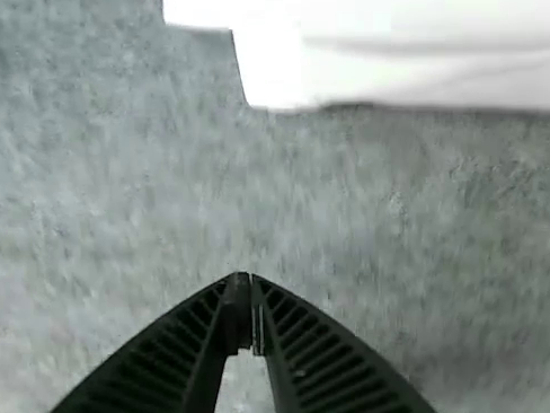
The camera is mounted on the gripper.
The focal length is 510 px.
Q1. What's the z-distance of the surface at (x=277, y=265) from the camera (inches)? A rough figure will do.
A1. About 7 in.

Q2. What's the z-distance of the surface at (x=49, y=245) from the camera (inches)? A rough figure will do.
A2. About 7 in.

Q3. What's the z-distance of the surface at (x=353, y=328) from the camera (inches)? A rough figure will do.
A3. About 8 in.

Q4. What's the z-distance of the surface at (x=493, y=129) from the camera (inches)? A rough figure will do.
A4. About 6 in.

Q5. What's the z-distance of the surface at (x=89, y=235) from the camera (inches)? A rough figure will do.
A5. About 7 in.

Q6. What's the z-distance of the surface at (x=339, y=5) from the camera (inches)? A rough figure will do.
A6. About 5 in.

